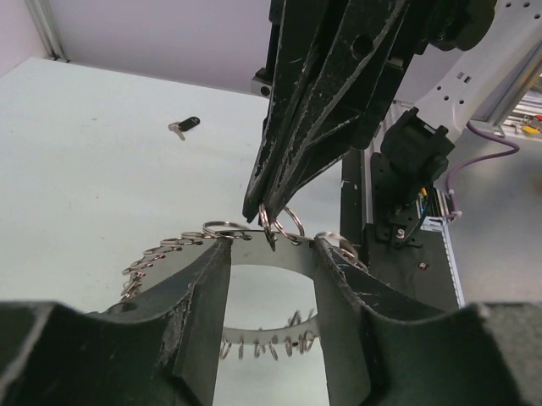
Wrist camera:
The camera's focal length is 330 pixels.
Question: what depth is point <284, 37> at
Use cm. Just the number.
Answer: 13.7

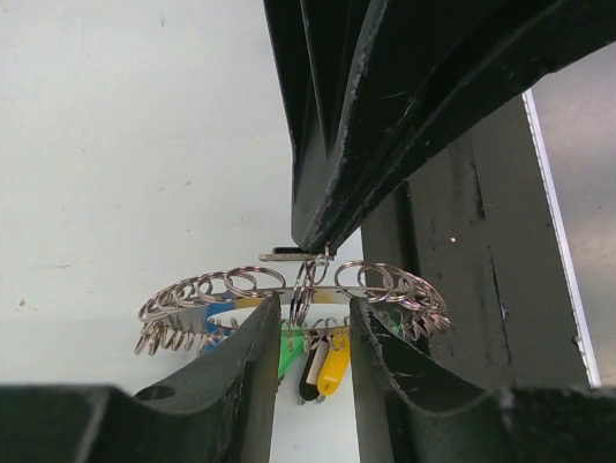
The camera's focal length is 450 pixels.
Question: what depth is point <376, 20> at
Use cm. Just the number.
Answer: 7.8

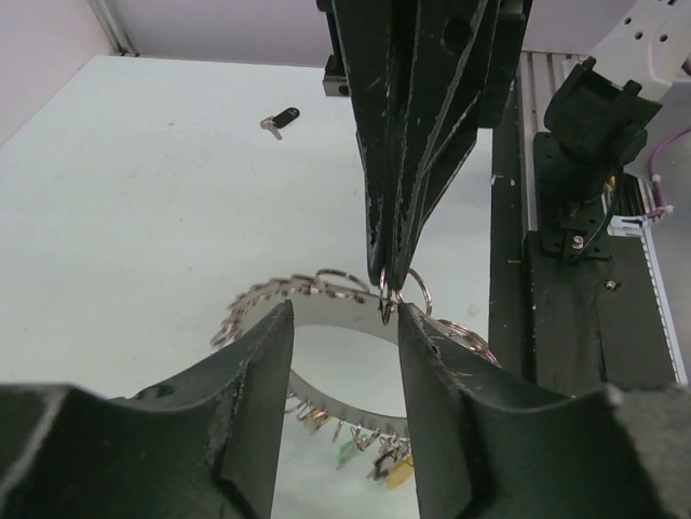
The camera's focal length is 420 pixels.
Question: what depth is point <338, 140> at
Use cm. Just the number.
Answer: 58.5

